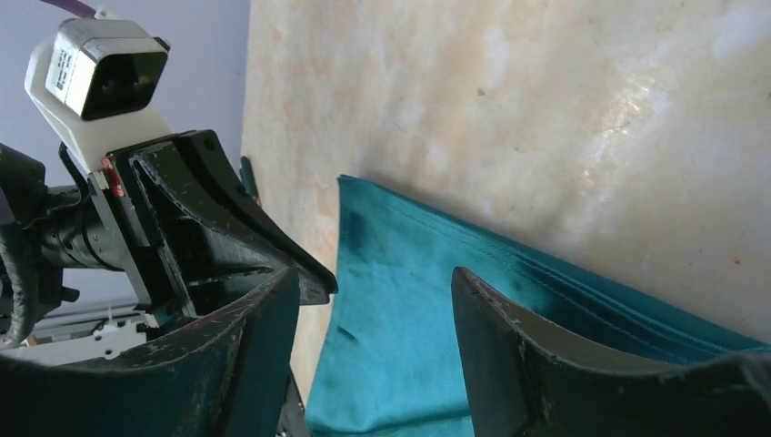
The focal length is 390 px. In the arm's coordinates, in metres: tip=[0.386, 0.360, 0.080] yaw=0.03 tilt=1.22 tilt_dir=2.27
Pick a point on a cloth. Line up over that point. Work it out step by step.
Cloth: pixel (389, 391)
Spot straight below the gripper: (484, 264)
Gap right in the image ≈ -0.073 m
Gap up in the image ≈ -0.089 m
Image right, in the arm's axes = (cos(yaw), sin(yaw)) = (cos(0.03), sin(0.03)) = (1.000, 0.030)
Image up, in the arm's axes = (-sin(yaw), cos(yaw)) = (-0.030, 1.000)
Move = gap right · image right + gap up · image up = -0.073 · (1.000, 0.030) + (-0.089) · (-0.030, 1.000) = (-0.070, -0.091) m
Target = tip + move = (0.386, 0.360) + (-0.070, -0.091) = (0.316, 0.269) m
Distance to move = √((-0.070)² + (-0.091)²) = 0.115 m
Already lined up (within 0.02 m)? 0.115 ≥ 0.02, so no
